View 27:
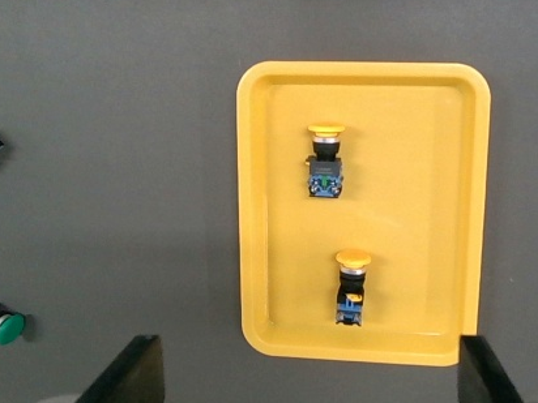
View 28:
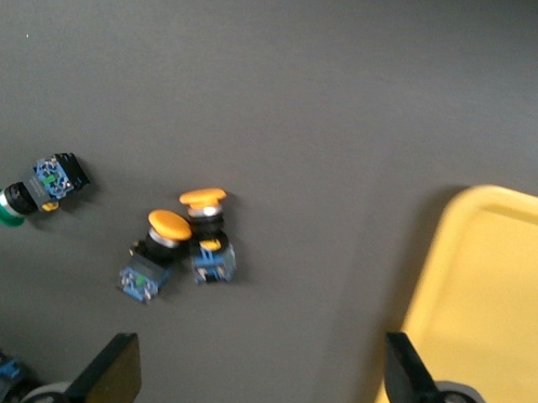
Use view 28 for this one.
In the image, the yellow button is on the left.
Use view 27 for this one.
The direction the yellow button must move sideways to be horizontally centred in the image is left.
